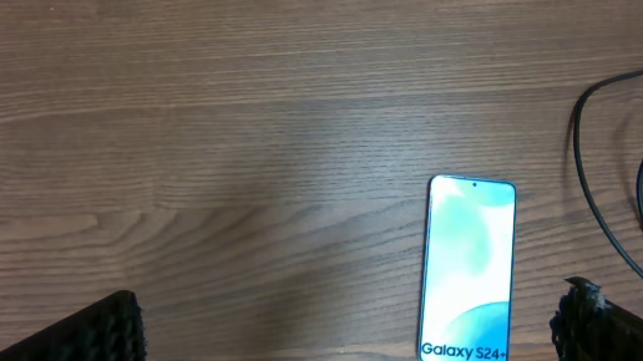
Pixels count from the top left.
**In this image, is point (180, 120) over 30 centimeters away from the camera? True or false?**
true

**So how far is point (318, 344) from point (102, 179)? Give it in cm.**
22.9 centimeters

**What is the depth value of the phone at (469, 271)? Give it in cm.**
33.8 centimeters

